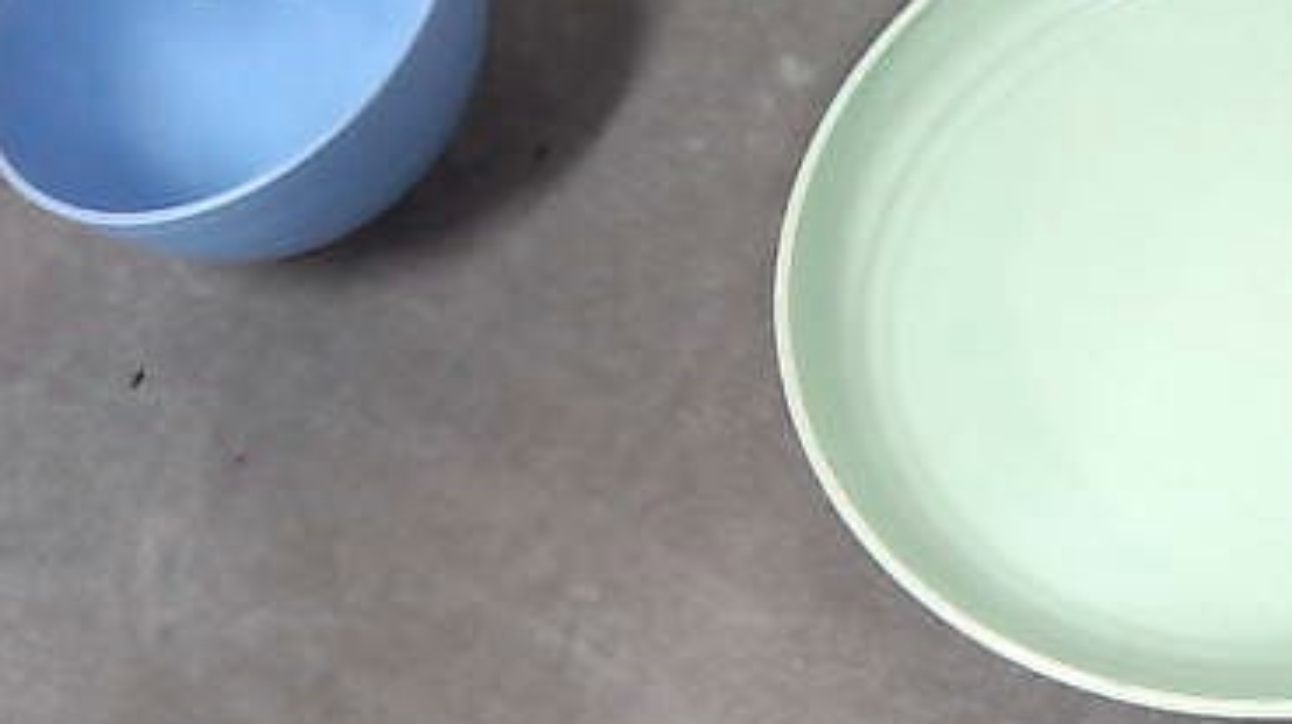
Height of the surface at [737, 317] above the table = 0 mm
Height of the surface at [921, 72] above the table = 19 mm
